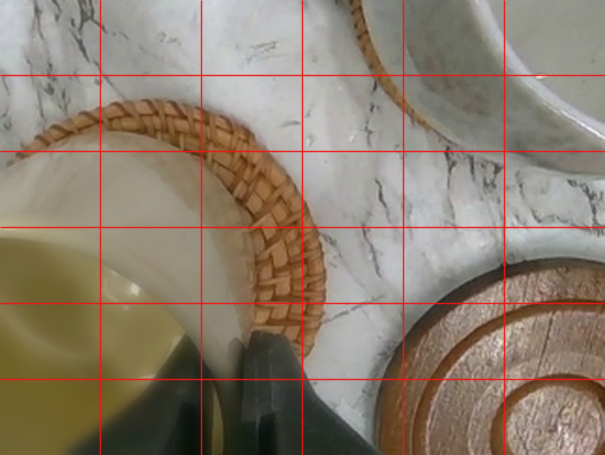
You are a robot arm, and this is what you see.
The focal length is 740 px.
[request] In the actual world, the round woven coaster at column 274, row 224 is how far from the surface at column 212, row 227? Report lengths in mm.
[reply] Estimated: 49 mm.
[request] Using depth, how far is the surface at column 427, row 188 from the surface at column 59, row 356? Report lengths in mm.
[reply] That's roughly 115 mm.
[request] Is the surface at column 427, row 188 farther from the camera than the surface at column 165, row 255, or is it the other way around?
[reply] Probably the surface at column 427, row 188.
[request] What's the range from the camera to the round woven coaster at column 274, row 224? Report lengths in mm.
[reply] That's 218 mm.
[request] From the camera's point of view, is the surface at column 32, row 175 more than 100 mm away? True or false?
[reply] true
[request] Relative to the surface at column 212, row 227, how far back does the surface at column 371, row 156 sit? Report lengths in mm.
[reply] About 49 mm.
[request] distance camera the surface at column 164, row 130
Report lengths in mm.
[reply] Close to 212 mm.
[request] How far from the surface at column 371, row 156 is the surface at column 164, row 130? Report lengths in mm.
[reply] That's roughly 61 mm.
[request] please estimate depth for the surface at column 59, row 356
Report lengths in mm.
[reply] The camera is 187 mm from the surface at column 59, row 356.
